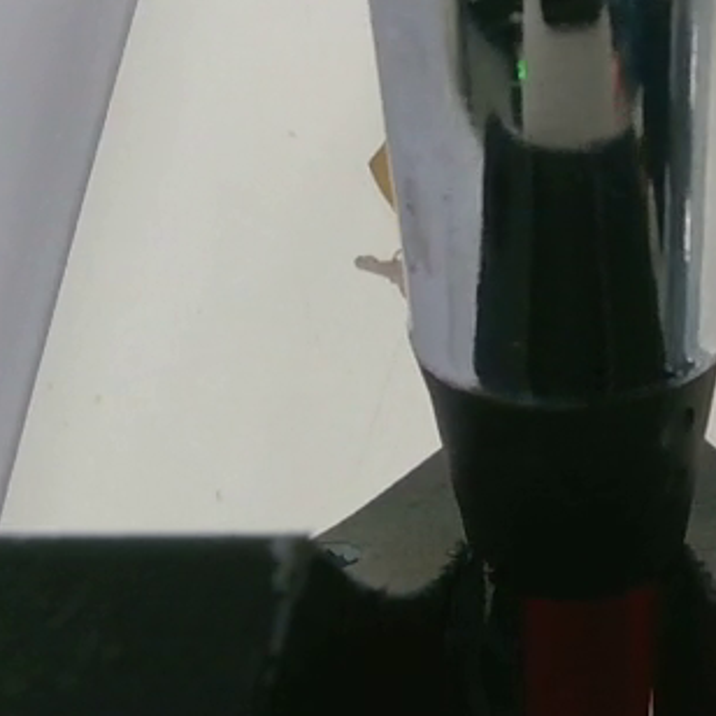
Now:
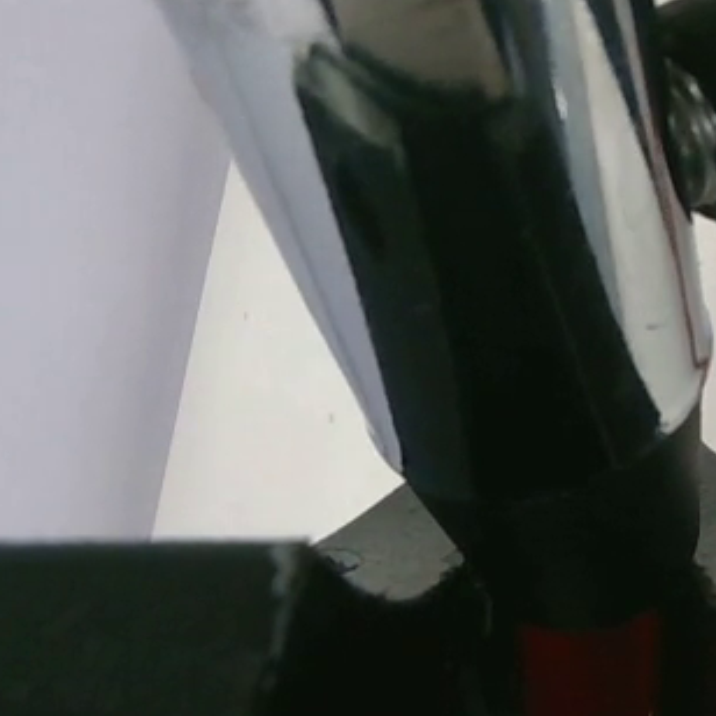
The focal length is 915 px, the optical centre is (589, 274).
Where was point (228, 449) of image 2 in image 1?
hidden
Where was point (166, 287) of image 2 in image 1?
out of view
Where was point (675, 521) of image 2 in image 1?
on the gripper
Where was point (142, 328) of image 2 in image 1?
out of view
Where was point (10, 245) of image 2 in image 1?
out of view
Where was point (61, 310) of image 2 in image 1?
out of view
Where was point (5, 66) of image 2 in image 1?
out of view
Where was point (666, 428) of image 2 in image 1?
on the gripper
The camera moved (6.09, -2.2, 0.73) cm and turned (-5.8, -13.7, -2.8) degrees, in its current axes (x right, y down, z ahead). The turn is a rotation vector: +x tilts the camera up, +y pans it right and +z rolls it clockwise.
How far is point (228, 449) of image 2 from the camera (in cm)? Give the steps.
In image 1: hidden, so can't triangulate
Depth by eye ≈ 56.5 cm
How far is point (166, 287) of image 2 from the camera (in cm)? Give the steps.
In image 1: out of view, so can't triangulate
Depth by eye ≈ 60.2 cm
